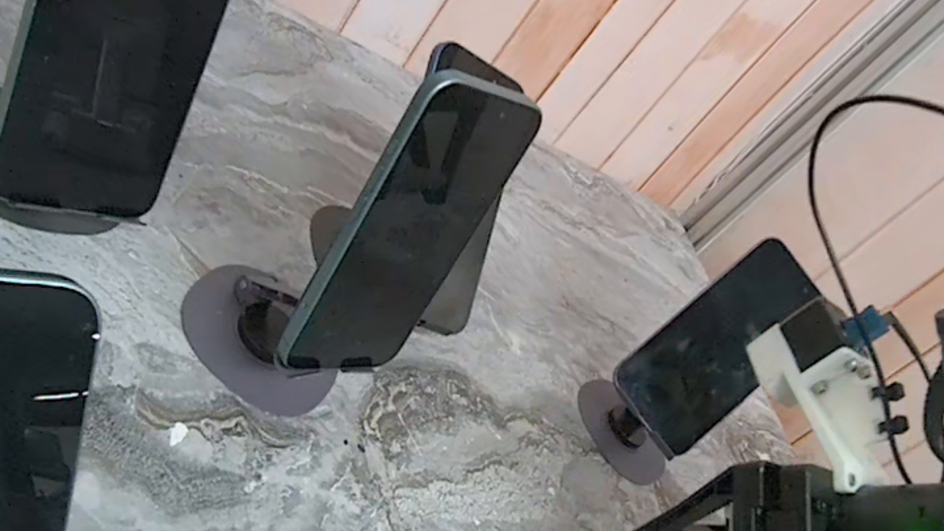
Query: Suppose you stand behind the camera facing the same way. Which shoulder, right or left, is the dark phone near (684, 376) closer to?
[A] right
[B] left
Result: A
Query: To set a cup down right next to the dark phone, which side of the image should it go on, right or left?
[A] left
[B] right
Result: B
